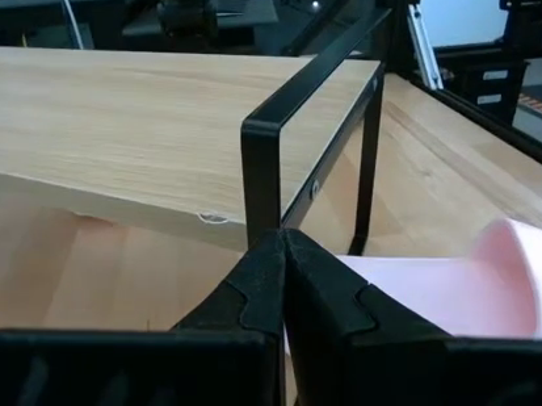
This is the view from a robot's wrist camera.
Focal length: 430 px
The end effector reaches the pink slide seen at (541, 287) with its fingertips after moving 136mm right, 67mm down and 79mm forward.
